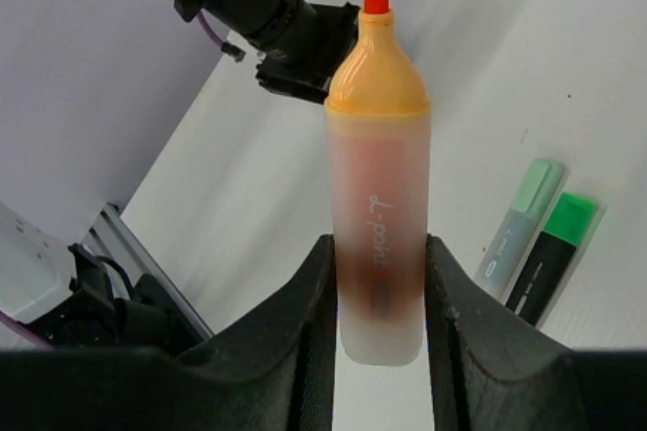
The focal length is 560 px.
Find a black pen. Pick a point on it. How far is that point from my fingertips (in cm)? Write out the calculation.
Where the fingertips would meet: at (381, 250), depth ≈ 14.9 cm
Black pen: at (556, 243), depth ≈ 37.4 cm
Forward = object depth - fingertip depth = 37.4 - 14.9 = 22.5 cm
Right of the fingertips ≈ 11.5 cm
Down from the fingertips ≈ 2.6 cm
Distance = √(forward² + right² + down²) = √(22.5² + 11.5² + 2.6²) = 25.4 cm
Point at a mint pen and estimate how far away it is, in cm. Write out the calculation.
Pixel: (544, 175)
Edge pixels: (503, 219), (534, 234)
Size in the image = √((534 - 503)² + (234 - 219)²) = 34 px
Actual size ≈ 2.4 cm
Distance from the camera = focal length · actual size / size in the image = 560 · 2.4 / 34 = 39.5 cm
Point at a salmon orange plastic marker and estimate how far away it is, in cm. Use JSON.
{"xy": [378, 104], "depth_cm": 11.5}
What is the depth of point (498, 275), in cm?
39.5
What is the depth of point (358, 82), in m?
0.12
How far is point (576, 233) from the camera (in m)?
0.37
